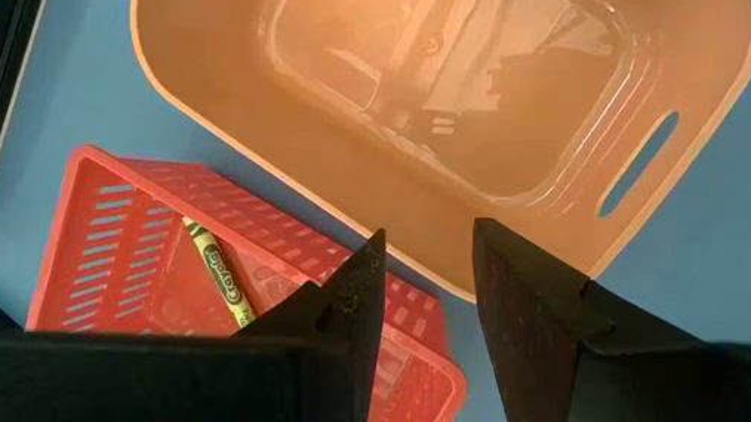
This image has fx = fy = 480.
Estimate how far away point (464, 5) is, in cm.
17.3
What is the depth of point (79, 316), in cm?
20.7
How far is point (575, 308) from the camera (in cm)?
6.5
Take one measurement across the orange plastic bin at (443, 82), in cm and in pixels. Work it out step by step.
Physical size ~ 16.2 cm
Edge pixels: (132, 6), (706, 139)
Size in pixels = sqrt((706 - 132)**2 + (139 - 6)**2) = 589 px
